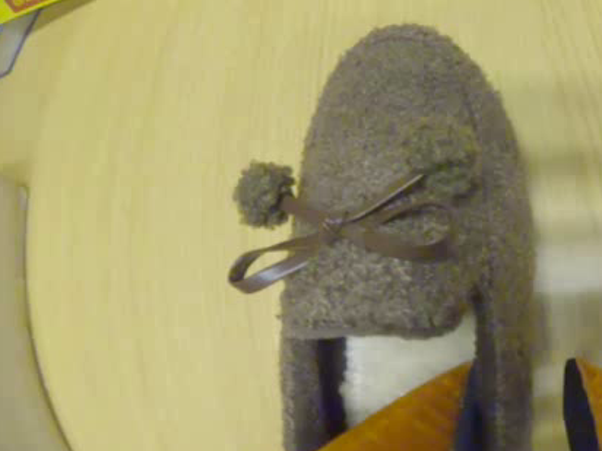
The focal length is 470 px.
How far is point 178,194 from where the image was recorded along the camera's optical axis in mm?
252

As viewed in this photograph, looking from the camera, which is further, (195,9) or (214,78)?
(195,9)

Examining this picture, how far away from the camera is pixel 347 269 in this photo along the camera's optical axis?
11.6cm

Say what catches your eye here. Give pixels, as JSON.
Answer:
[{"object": "brown fuzzy shoe", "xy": [412, 210]}]

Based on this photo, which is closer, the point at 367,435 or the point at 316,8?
the point at 367,435

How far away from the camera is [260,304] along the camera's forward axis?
8.43 inches

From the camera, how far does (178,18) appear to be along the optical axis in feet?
1.002

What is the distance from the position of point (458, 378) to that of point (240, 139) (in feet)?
0.562

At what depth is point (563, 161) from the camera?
0.172 metres

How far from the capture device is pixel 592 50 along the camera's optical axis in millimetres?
177

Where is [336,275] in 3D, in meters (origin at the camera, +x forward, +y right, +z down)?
(0.117, 0.008, 0.014)

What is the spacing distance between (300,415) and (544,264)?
0.115 m

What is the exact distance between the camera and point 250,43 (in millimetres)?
265

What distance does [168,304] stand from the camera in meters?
0.236

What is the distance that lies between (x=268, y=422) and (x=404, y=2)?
0.253m

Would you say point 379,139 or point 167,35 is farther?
point 167,35

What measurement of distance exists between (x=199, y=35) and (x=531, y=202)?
0.241 m

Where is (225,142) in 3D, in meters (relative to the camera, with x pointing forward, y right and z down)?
(0.249, -0.043, -0.047)
